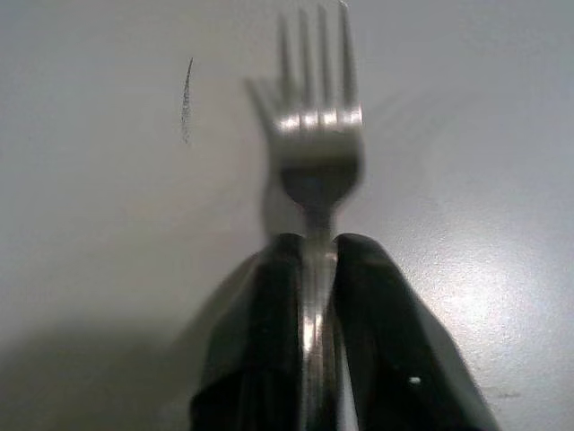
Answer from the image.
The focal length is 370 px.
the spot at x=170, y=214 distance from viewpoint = 117 millimeters.
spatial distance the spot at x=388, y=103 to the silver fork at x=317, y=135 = 28 millimeters.
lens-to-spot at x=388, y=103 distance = 123 millimeters.
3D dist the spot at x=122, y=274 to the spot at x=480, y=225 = 112 millimeters.
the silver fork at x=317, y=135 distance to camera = 119 millimeters.
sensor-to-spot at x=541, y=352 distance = 102 millimeters.
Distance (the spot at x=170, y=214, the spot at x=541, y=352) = 117 millimeters.
